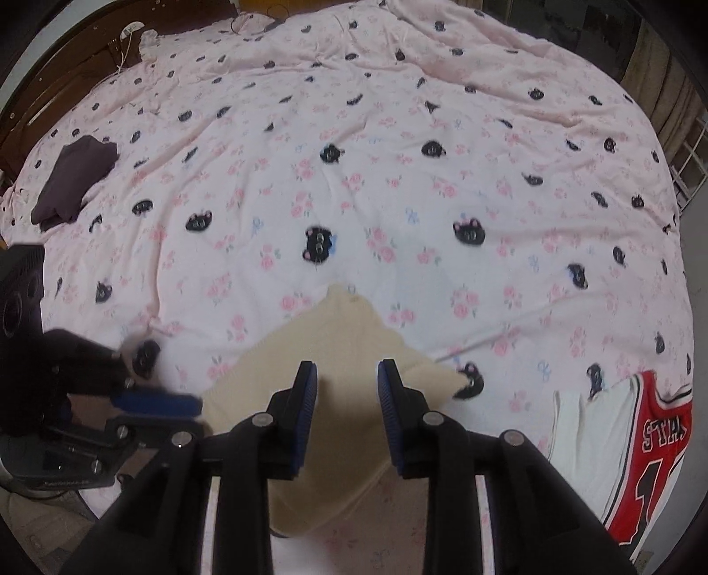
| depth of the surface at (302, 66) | 46.2 centimetres. |
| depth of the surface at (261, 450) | 6.1 centimetres. |
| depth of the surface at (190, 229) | 23.3 centimetres. |
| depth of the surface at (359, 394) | 13.0 centimetres. |
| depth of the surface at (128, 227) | 24.2 centimetres. |
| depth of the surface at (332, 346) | 14.4 centimetres. |
